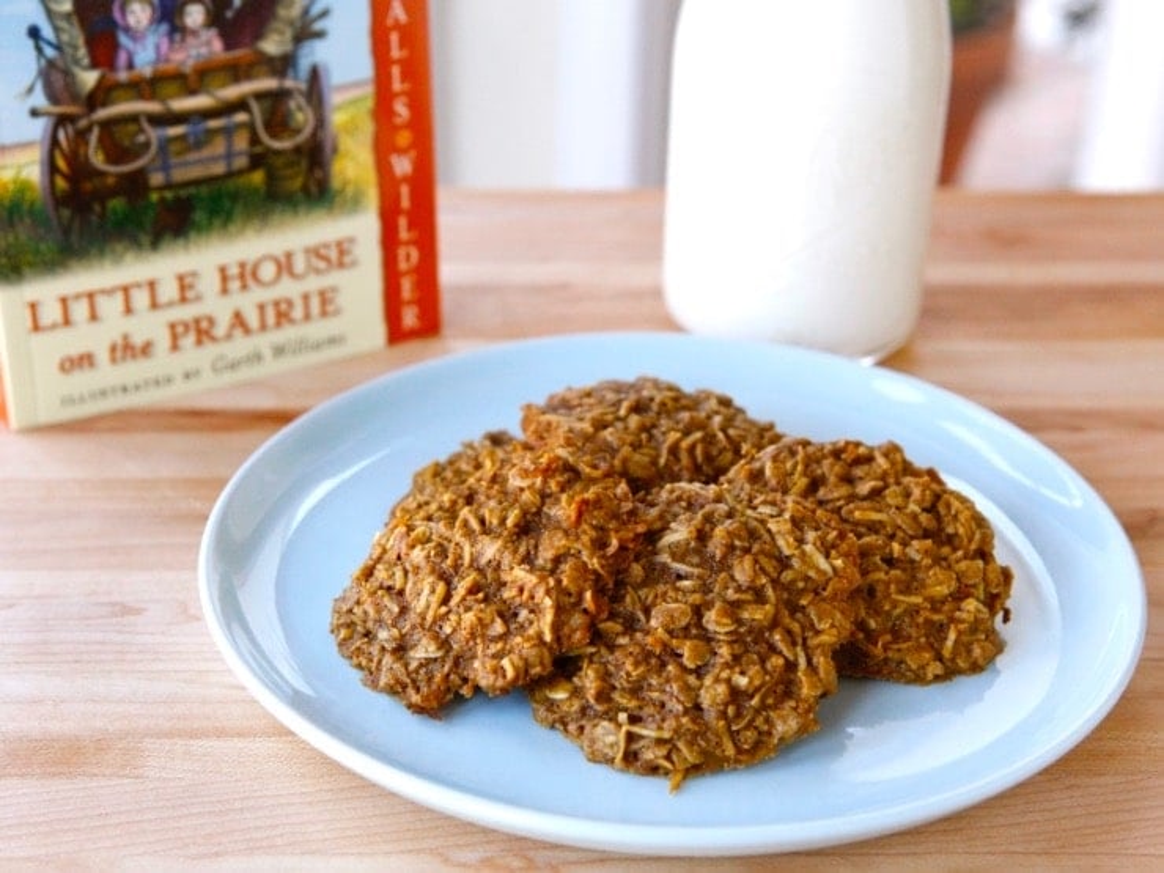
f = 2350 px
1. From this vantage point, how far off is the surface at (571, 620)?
About 0.519 meters.
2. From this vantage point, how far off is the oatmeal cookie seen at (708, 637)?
About 0.518 meters.
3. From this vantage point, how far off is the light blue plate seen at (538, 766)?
About 0.519 meters.
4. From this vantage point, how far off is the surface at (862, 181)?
About 0.684 meters.
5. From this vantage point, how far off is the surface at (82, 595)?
About 0.597 meters.
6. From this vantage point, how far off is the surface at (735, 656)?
About 0.514 meters.
